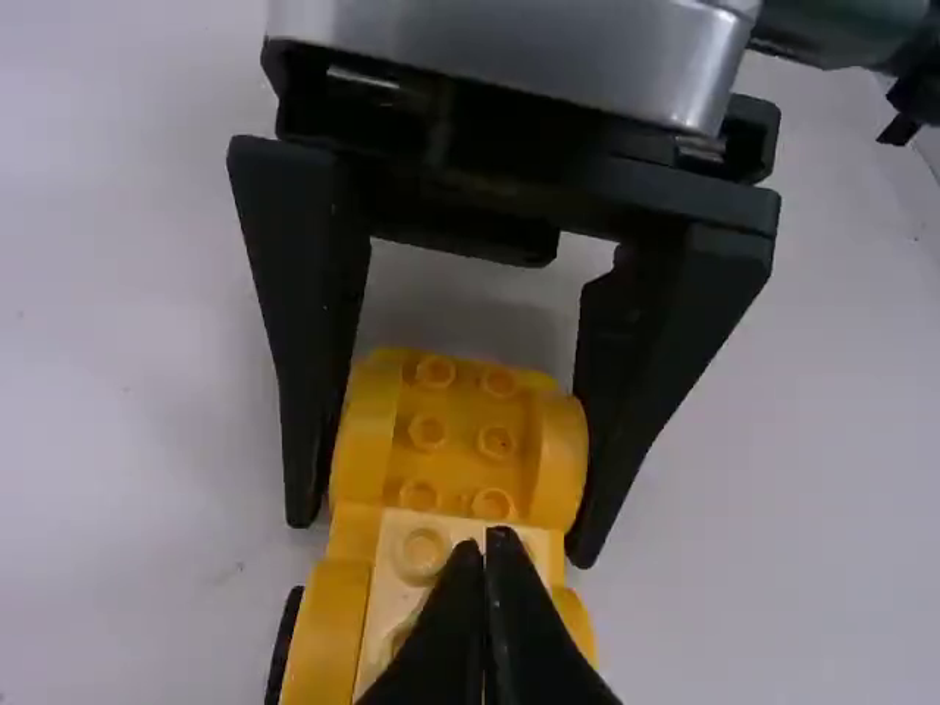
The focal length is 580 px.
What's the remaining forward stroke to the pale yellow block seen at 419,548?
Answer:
About 0.8 cm.
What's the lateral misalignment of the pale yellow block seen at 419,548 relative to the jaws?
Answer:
1.2 cm left.
